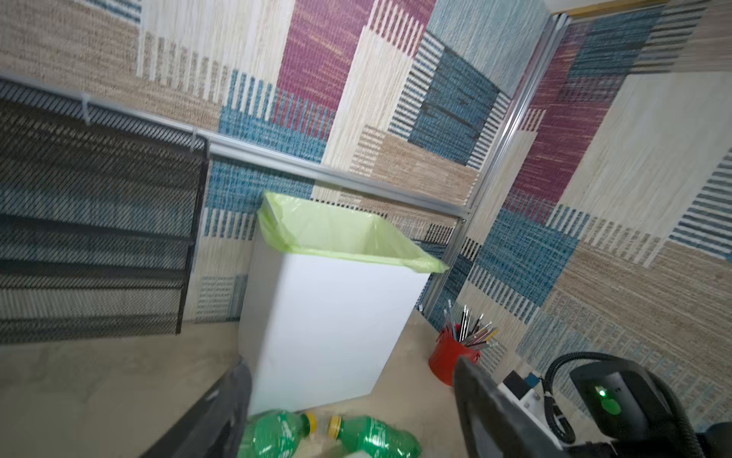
camera proximity point (474, 289) vs point (377, 405) = point (377, 405)
point (285, 322) to point (521, 295) dist (centimetres) = 68.1
depth at point (285, 322) (centimetres) = 36.7
Euclidean distance point (474, 289) to point (362, 361) (centimetres) = 52.7
point (134, 440) range from camera (centimetres) = 36.1
estimated depth of point (362, 361) (centimetres) = 49.0
point (521, 295) depth value (centimetres) = 72.4
